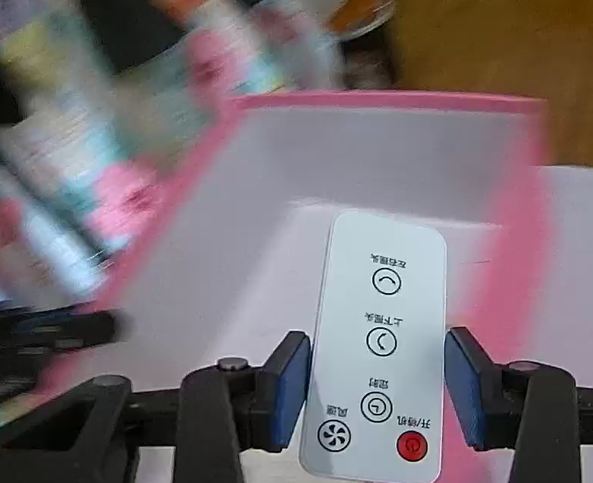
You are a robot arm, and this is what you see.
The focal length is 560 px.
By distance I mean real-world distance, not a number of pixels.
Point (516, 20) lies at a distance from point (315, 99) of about 1.696 metres.
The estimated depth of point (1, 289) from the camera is 0.802 metres.
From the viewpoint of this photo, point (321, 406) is 0.127 metres away.
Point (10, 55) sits 0.714 metres from the camera.
